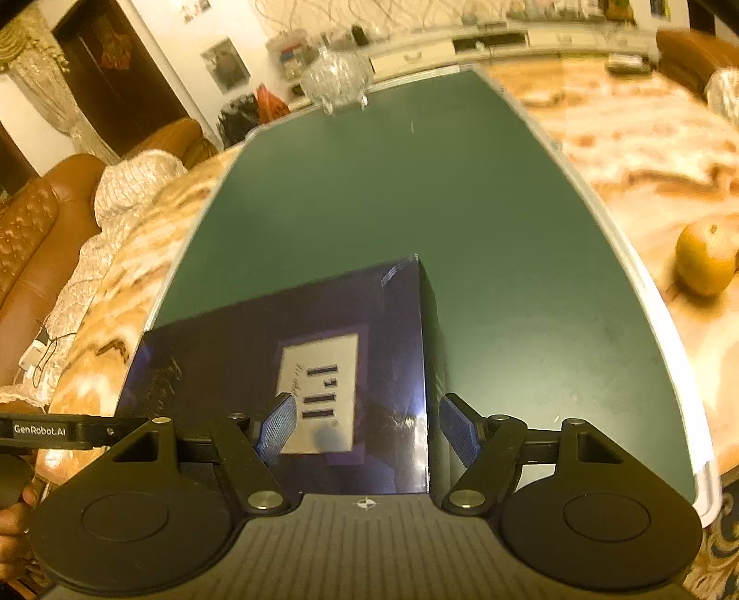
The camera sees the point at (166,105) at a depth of 73.5 in.
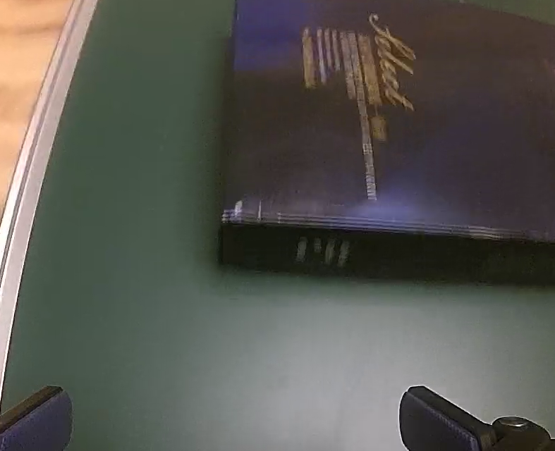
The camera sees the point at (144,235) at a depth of 9.8 in.
